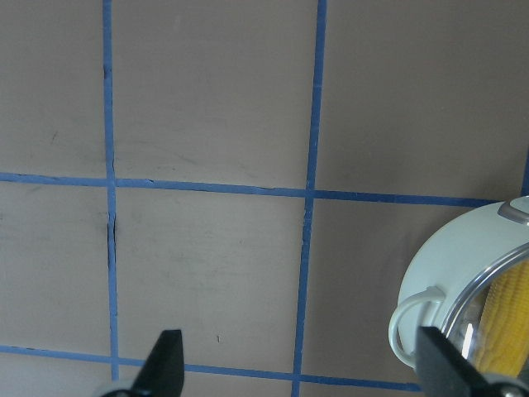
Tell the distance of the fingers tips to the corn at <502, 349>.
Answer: 12.1 in
